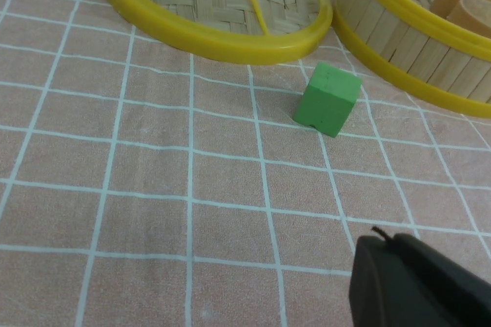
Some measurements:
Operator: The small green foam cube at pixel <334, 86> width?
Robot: 0.036 m
